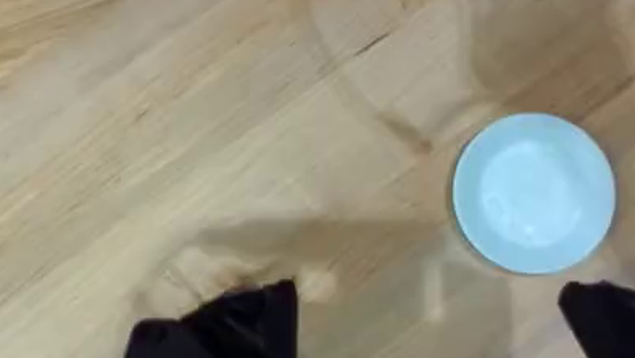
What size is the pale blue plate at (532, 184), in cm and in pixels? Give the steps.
Physical span ≈ 11.3 cm
Opposite edges: (477, 136), (591, 250)
Span in pixels = √((591 - 477)² + (250 - 136)²) = 161 px
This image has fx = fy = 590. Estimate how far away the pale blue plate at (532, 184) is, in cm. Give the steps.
Distance = focal length · physical span / span in pixels = 590 · 11.3 / 161 = 41.4 cm
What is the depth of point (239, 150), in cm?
42.6
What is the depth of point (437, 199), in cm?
42.4
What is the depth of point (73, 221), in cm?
42.2
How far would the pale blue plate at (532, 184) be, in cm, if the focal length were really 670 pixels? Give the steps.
Distance = focal length · physical span / span in pixels = 670 · 11.3 / 161 = 47.0 cm
